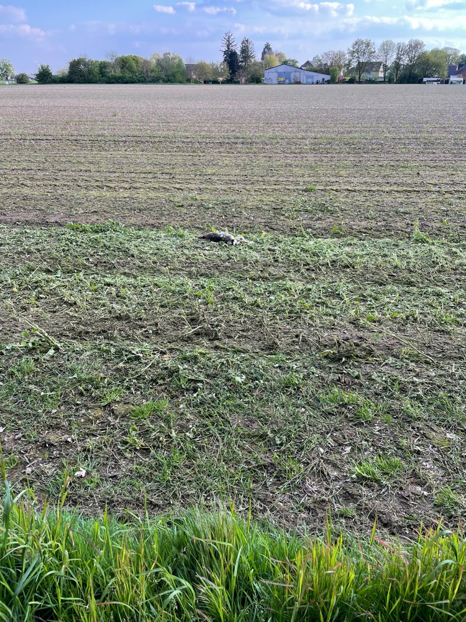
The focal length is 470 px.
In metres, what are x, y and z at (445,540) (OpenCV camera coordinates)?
(0.93, 1.00, 2.04)

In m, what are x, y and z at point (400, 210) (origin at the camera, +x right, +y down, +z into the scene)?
(2.69, -1.61, 7.50)

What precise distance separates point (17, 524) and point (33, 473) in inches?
34.0

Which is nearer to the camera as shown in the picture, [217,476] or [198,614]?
[198,614]

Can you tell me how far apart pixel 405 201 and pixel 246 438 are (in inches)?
248

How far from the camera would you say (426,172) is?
10164mm

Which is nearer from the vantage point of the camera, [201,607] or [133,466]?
[201,607]

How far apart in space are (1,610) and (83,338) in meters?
2.69

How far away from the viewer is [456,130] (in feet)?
55.6

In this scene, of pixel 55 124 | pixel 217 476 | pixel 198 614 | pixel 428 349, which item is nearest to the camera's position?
pixel 198 614

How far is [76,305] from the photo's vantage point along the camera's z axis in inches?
188

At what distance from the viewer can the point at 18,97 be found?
3931 centimetres

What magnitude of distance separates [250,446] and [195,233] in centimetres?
421

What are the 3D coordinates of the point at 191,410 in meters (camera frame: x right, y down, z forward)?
(-0.30, 0.71, 3.34)

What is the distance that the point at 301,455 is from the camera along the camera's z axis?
2.94 meters

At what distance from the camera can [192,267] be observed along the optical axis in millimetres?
5562

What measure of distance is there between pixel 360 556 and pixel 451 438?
4.23 feet

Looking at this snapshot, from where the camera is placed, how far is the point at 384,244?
616 centimetres

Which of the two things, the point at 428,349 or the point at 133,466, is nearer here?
the point at 133,466

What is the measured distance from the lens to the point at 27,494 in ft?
8.70

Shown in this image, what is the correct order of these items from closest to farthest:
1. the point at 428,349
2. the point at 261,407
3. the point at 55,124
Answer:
the point at 261,407, the point at 428,349, the point at 55,124

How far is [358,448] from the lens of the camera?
2.99m

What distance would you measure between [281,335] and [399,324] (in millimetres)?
1115
